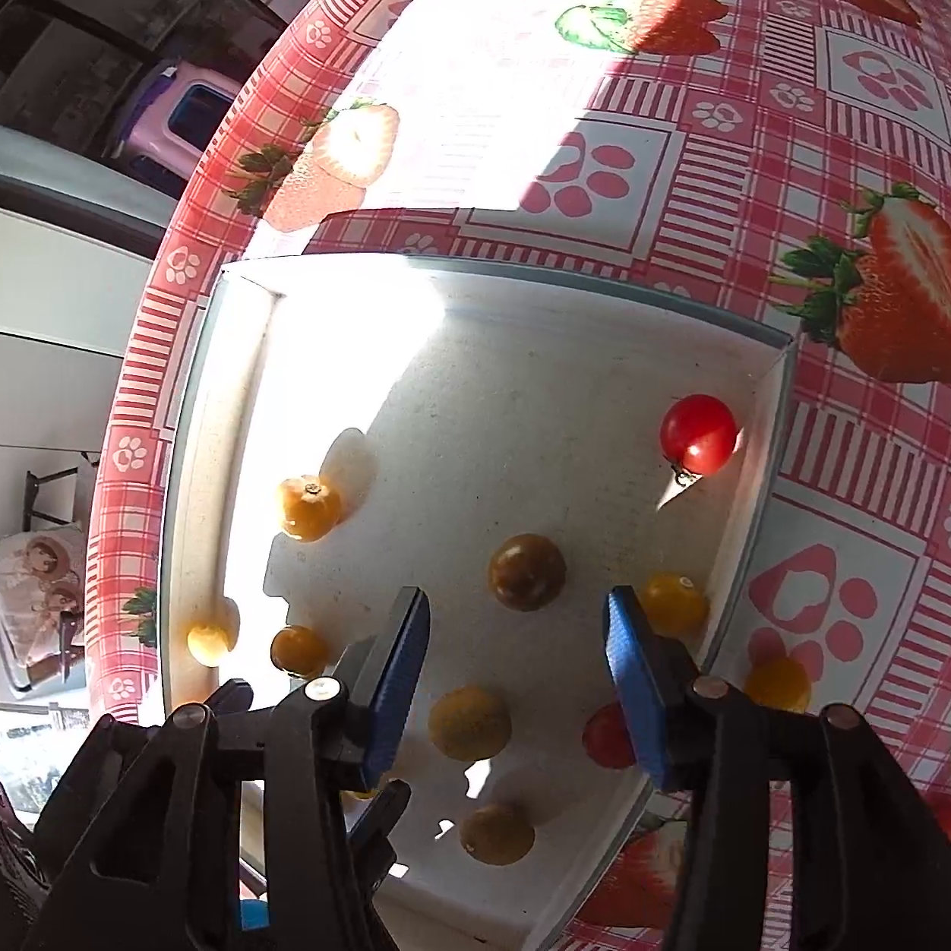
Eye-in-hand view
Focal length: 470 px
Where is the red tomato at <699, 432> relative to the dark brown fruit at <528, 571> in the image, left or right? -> right
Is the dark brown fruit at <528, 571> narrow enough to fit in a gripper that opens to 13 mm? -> nope
